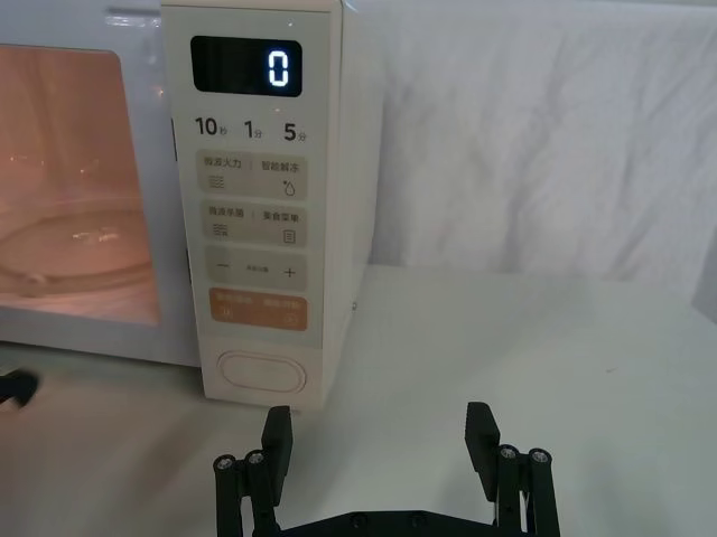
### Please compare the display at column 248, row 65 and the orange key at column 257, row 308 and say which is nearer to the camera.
display

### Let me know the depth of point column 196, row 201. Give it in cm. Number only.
23.5

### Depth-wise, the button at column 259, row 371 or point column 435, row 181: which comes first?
button at column 259, row 371

